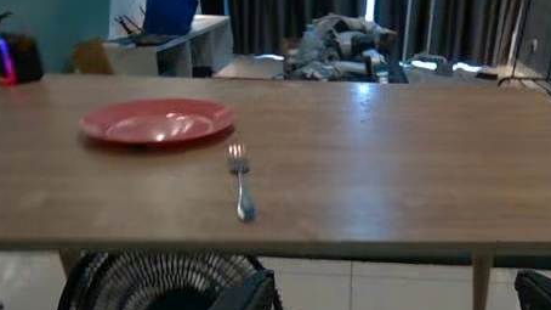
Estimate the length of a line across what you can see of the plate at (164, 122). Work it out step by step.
Real size ≈ 22.5 cm
Endpoints: (79, 126), (234, 120)
Size in the image = √((234 - 79)² + (126 - 120)²) = 155 px
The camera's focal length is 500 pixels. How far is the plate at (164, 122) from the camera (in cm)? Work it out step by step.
Depth = focal length × real size / size in the image = 500 × 22.5 / 155 = 72.6 cm
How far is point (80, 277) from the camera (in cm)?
71.8
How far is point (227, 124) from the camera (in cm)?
78.4
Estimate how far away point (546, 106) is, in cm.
98.0
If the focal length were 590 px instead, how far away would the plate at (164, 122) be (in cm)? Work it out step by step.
Depth = focal length × real size / size in the image = 590 × 22.5 / 155 = 85.6 cm
